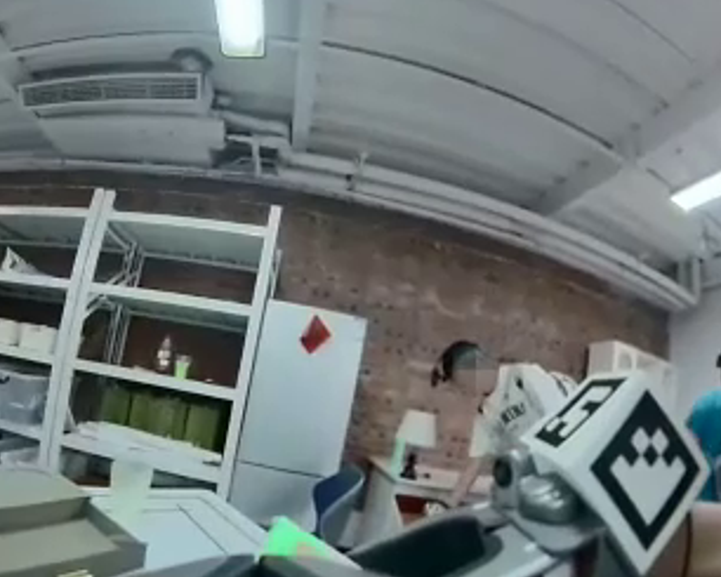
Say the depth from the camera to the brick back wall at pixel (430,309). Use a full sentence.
The estimated depth of the brick back wall at pixel (430,309) from the camera is 2.72 m.

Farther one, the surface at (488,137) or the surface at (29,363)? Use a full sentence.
Given the surface at (488,137) and the surface at (29,363), the farther one from the lens is the surface at (488,137).

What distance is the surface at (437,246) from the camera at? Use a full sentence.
Judging by eye, the surface at (437,246) is 2.88 m from the camera.

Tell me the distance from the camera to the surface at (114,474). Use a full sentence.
From where the picture was taken, the surface at (114,474) is about 0.46 m away.

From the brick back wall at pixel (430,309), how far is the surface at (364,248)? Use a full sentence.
From the brick back wall at pixel (430,309) to the surface at (364,248) it is 0.65 m.

